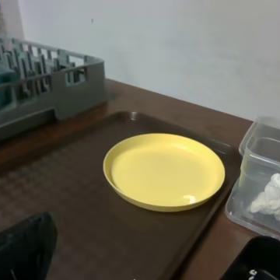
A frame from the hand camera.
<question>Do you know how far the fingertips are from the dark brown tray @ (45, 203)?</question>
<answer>approximately 28.7 cm</answer>
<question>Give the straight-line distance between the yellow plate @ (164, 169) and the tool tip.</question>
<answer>approximately 31.1 cm</answer>
